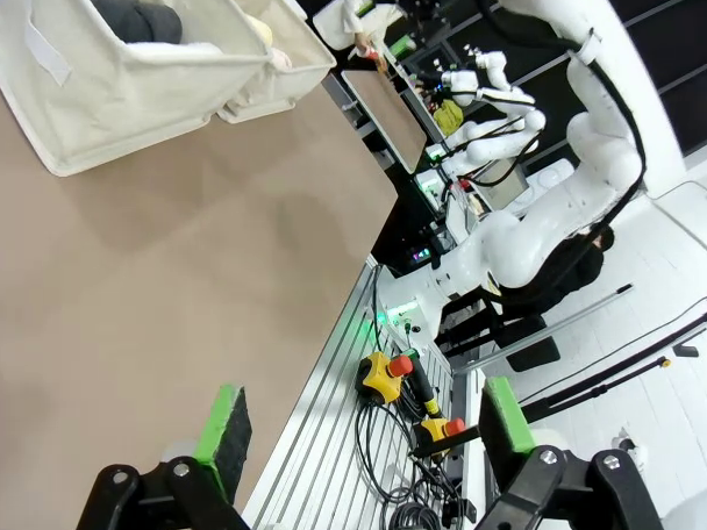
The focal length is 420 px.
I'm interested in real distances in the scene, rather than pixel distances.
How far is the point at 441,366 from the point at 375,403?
1.487 ft

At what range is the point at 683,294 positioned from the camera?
2.225 metres

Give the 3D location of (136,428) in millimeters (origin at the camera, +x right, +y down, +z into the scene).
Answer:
(-161, 120, 267)

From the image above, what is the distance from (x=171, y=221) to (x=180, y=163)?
0.294 ft

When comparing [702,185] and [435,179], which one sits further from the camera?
[702,185]

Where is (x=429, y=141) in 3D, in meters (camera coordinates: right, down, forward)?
(0.540, -0.884, 2.884)

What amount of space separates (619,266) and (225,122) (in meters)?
3.280

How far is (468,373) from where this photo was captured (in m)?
1.233

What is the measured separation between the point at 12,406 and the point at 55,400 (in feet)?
0.111

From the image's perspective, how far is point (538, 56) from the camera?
343.4 centimetres

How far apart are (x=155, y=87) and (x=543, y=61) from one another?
413.6cm

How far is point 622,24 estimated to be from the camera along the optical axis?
9.528 feet

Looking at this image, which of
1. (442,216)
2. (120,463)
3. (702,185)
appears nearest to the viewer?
(120,463)

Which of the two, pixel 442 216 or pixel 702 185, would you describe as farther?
pixel 702 185

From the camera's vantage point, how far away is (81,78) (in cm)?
25.5

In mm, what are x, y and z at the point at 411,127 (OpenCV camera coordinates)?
(344, -830, 2430)

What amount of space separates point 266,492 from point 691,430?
2112 millimetres

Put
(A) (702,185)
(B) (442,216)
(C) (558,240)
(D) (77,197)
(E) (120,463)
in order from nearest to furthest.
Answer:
(E) (120,463)
(D) (77,197)
(C) (558,240)
(B) (442,216)
(A) (702,185)

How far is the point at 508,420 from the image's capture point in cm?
11.2

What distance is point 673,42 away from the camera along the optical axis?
2773 millimetres

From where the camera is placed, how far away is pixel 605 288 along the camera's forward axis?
9.282 feet

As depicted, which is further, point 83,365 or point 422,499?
point 422,499

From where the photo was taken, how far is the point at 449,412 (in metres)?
1.090
